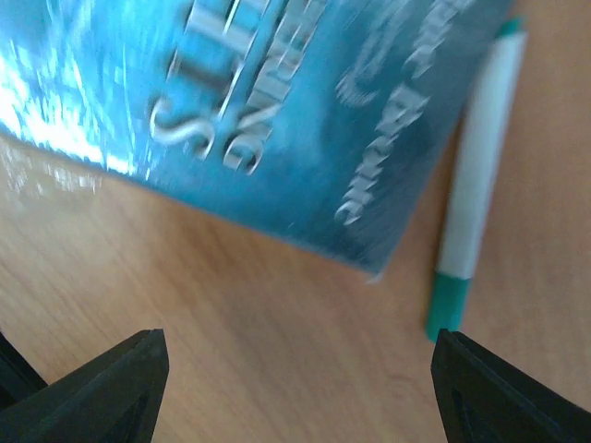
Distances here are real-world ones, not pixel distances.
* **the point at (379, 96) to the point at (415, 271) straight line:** 7.3 cm.
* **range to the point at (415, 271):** 14.2 cm.
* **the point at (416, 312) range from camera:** 14.7 cm.
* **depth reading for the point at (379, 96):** 10.0 cm.
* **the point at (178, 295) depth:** 12.6 cm.
